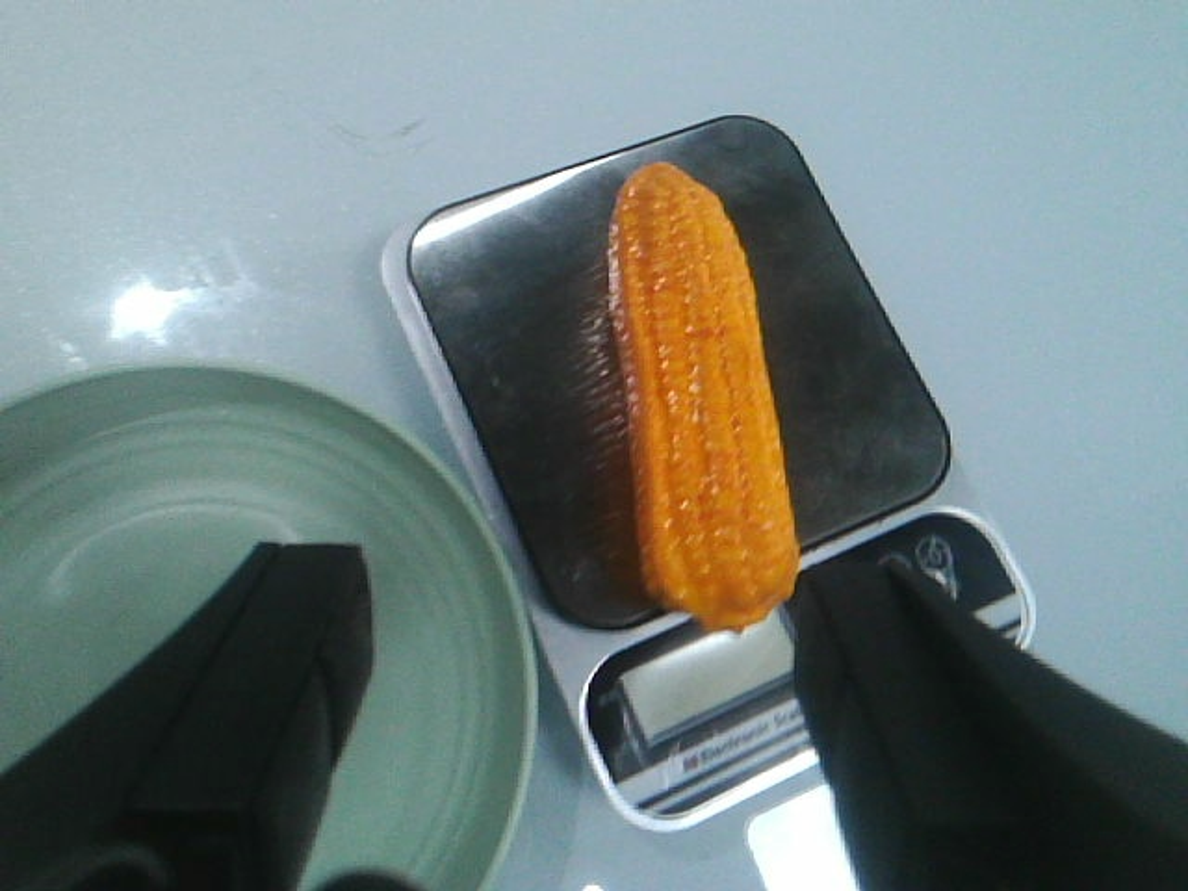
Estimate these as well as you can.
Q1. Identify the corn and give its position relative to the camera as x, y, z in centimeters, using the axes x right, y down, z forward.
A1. (3.0, 3.1, 22.6)

